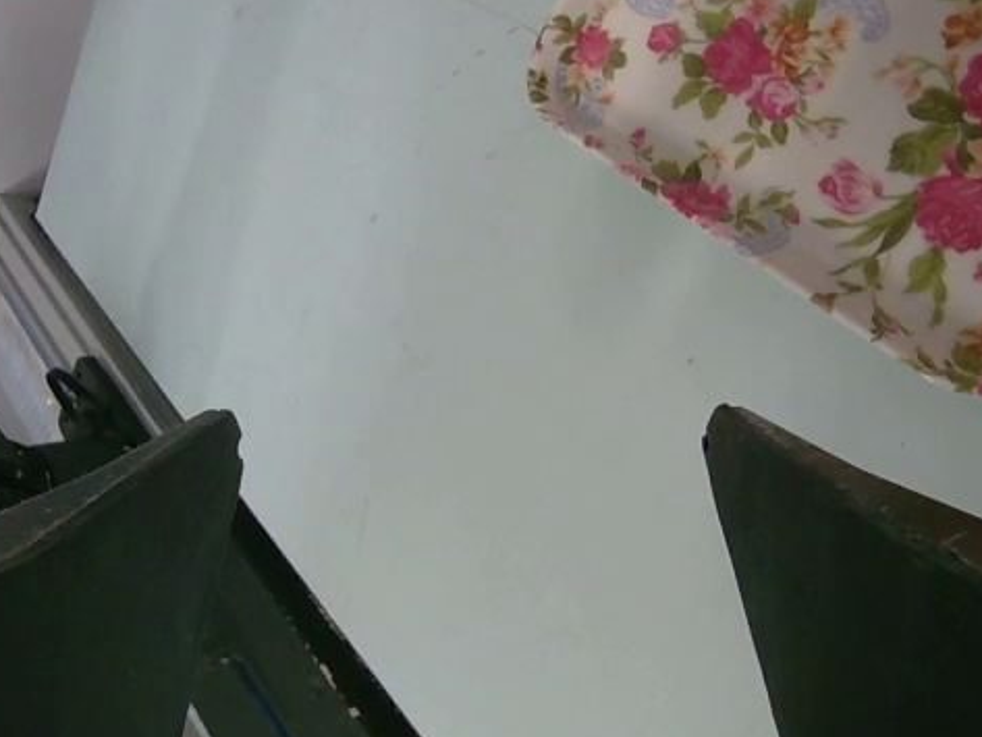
### If the rose-printed tray @ (804, 36) were pushed sideways toward the image's nearest edge, would it go right or left?
right

### Which way should the camera pan to push the rose-printed tray @ (804, 36) further from the centre of the view, left or right?
left

